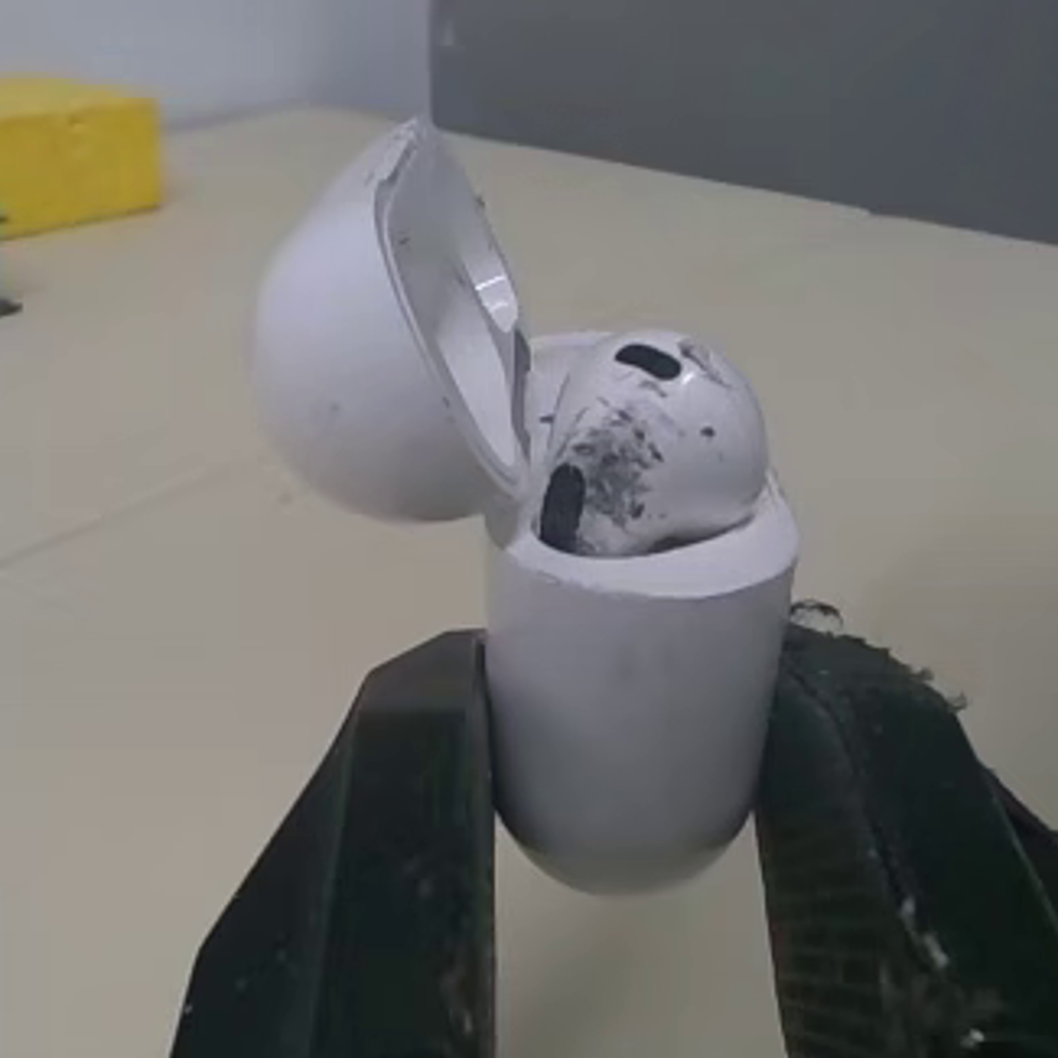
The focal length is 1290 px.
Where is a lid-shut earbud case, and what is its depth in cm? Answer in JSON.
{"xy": [405, 395], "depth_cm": 7.2}
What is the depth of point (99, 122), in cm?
57.3
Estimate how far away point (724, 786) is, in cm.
8.3
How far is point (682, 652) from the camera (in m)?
0.076
